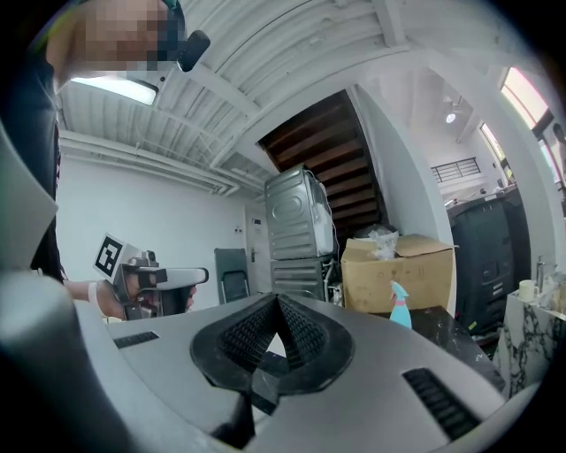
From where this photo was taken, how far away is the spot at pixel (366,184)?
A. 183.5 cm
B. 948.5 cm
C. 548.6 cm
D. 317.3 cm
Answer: A.
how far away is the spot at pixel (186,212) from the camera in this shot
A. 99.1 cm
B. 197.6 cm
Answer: B.
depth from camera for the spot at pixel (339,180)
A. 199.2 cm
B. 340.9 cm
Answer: A.
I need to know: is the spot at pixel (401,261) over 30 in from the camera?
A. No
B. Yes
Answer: A.
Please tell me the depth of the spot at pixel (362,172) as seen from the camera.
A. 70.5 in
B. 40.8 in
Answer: A.
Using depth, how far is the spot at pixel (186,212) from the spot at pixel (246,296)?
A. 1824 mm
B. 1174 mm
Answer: A.
